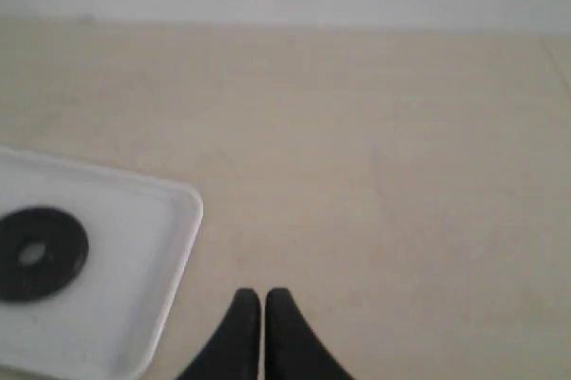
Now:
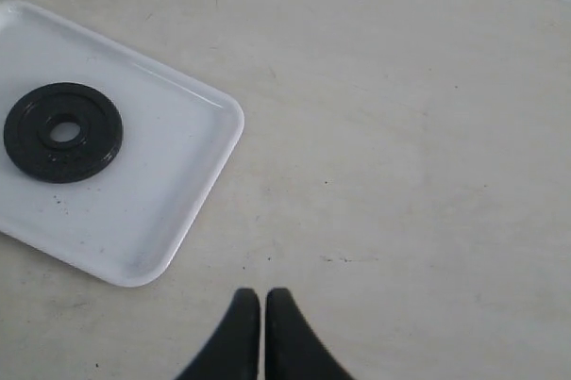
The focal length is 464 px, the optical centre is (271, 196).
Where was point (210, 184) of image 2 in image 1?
[179, 269]
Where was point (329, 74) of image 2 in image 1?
[271, 143]
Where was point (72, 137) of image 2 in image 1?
[39, 256]
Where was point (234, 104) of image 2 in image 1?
[188, 190]
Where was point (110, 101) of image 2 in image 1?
[71, 215]
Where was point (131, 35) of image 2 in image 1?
[83, 150]
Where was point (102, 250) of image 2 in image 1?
[85, 358]
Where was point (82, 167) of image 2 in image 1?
[53, 282]
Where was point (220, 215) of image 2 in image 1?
[194, 297]
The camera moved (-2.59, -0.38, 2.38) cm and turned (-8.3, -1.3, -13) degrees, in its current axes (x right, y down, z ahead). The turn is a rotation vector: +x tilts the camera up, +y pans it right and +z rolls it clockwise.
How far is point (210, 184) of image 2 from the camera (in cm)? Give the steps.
In image 1: (179, 269)
Lens distortion: small
Corrected for the turn = (179, 269) rotated by (8.3, 1.3, 13) degrees = (184, 181)
Parallax in x = 184 - 210 = -26 px
Pixels from centre = 184 - 271 = -87 px
Depth = (focal length * move right - pixels from centre * move ahead) / parallax = (464 * (-2.59) - (-87) * 2.38) / (-26) = (-1201.76 - (-207.06)) / (-26) = -994.7 / (-26) = 38.3 cm
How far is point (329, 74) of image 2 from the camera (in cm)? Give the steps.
In image 1: (271, 143)
Lens distortion: small
Corrected for the turn = (271, 143) rotated by (8.3, 1.3, 13) degrees = (302, 76)
Parallax in x = 302 - 329 = -27 px
Pixels from centre = 302 - 271 = 31 px
Depth = (focal length * move right - pixels from centre * move ahead) / parallax = (464 * (-2.59) - 31 * 2.38) / (-27) = (-1201.76 - 73.78) / (-27) = -1275.54 / (-27) = 47.2 cm
